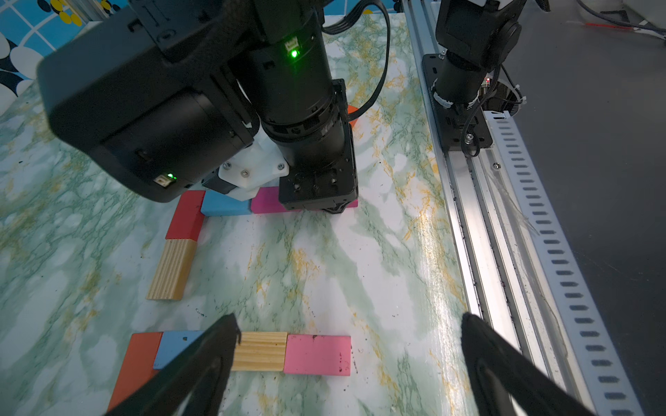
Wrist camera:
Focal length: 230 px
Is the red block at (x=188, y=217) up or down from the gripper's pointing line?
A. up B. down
B
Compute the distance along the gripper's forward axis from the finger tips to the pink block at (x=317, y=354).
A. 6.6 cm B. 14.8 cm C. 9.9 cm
A
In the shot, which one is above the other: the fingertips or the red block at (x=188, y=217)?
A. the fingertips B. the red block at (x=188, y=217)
B
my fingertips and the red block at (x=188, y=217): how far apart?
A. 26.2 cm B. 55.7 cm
A
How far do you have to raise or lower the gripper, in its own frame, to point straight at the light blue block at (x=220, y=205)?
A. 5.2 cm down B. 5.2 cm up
A
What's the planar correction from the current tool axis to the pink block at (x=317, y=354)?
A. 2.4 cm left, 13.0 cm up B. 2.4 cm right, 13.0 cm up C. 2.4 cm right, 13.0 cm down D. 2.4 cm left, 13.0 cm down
D
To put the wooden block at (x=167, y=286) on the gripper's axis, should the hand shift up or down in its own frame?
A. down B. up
A
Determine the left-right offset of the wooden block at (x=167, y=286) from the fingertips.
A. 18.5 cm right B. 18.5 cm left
B
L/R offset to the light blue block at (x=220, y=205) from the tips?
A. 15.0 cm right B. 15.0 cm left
B
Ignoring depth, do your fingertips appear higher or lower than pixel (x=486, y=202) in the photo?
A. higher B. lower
B
